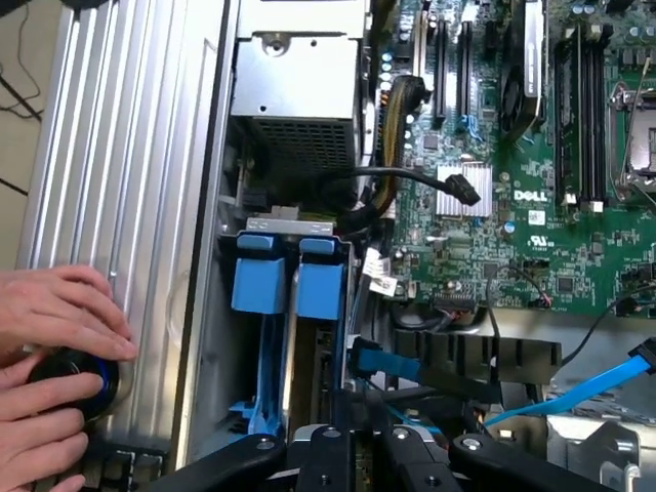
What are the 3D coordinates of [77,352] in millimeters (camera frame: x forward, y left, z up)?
(330, 206, -84)

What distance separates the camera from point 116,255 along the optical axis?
1.286ft

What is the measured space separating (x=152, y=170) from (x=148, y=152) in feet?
0.074

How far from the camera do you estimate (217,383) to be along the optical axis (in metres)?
0.230

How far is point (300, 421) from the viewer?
0.198m

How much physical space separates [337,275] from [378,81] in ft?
0.751

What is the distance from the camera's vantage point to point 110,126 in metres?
0.408

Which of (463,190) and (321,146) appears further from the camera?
(463,190)

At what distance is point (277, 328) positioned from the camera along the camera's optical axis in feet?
0.739

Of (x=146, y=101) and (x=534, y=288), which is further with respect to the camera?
(x=146, y=101)

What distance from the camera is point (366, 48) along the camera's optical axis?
226mm

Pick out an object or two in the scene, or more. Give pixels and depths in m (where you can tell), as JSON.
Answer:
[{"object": "blue ring", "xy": [98, 373]}, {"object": "disk", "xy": [318, 282], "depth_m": 0.202}]

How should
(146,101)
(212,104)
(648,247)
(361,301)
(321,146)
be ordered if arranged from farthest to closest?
1. (146,101)
2. (648,247)
3. (361,301)
4. (321,146)
5. (212,104)

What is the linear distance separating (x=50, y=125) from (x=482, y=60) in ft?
1.408

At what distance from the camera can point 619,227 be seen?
1.068 feet

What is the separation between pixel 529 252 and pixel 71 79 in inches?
18.90

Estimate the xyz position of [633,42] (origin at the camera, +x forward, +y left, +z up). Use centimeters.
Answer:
(34.3, -26.3, 17.9)

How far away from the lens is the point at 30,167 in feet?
4.730
